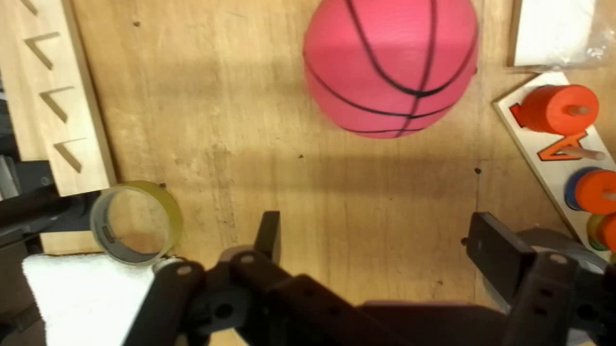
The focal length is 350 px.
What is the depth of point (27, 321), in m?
0.741
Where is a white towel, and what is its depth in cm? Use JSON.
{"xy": [88, 289], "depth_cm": 37.5}
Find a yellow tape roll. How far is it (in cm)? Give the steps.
Position in the image: (129, 256)
Opposite edges: (105, 252), (166, 191)
Size in pixels = √((166 − 105)² + (252 − 191)²) = 86 px
Physical size ≈ 8.8 cm
Distance = focal length × physical size ÷ size in pixels = 350 × 8.8 ÷ 86 = 35.8 cm
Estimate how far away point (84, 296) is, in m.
0.379
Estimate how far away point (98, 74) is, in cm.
33.6
